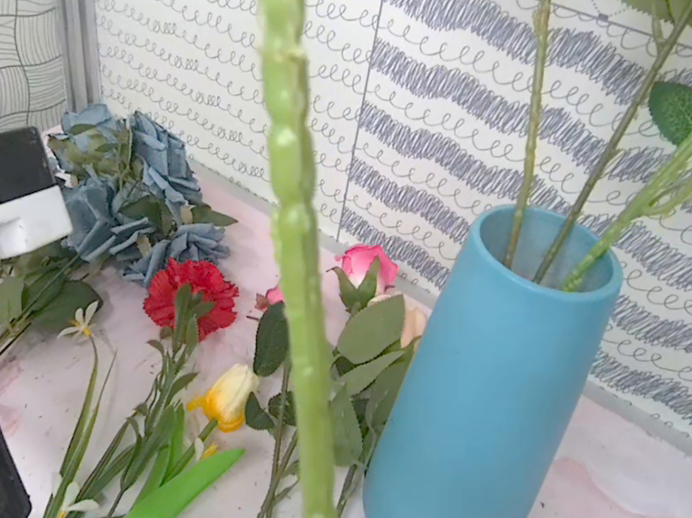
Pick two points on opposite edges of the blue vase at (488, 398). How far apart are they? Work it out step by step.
Real span ≈ 8.0 cm
Opposite edges: (412, 366), (564, 430)
Span in pixels = √((564 - 412)² + (430 - 366)²) = 165 px
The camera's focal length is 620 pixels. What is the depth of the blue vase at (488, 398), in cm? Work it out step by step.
Depth = focal length · real span / span in pixels = 620 · 8.0 / 165 = 30.1 cm
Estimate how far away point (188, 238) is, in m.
0.517
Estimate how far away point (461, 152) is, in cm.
53.8
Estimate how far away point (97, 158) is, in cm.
59.5
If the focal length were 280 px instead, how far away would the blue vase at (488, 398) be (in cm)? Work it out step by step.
Depth = focal length · real span / span in pixels = 280 · 8.0 / 165 = 13.6 cm
